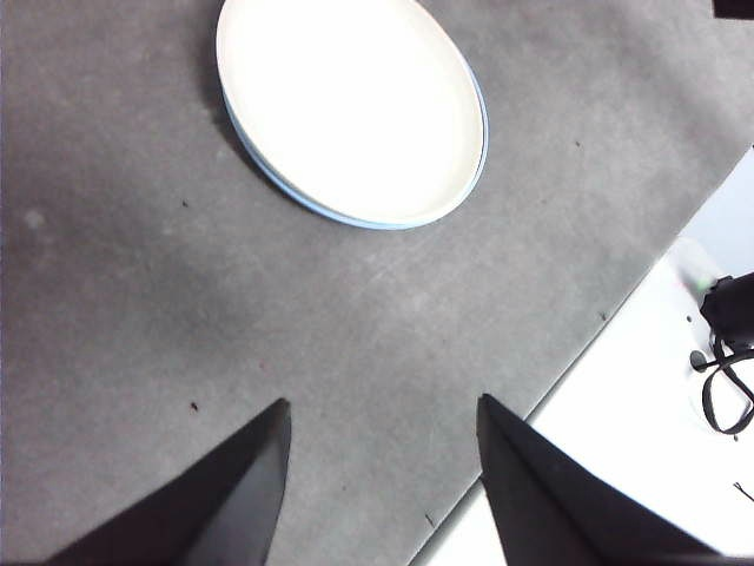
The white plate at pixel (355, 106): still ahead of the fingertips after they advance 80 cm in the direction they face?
No.
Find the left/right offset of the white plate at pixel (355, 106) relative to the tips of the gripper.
Left 2.4 cm.
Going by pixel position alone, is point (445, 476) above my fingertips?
No.
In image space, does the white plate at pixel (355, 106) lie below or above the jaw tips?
Above.
